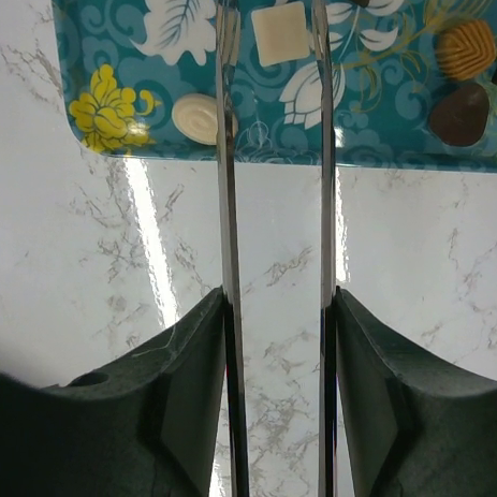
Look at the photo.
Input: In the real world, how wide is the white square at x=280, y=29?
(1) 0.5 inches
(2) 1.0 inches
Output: 2
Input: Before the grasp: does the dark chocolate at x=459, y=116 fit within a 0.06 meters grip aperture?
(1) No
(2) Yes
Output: 2
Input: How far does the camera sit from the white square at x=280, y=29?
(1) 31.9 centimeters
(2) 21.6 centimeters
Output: 2
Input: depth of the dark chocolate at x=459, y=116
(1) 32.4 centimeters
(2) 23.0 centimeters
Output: 2
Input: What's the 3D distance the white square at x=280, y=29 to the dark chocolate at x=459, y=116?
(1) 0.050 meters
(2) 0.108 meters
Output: 2
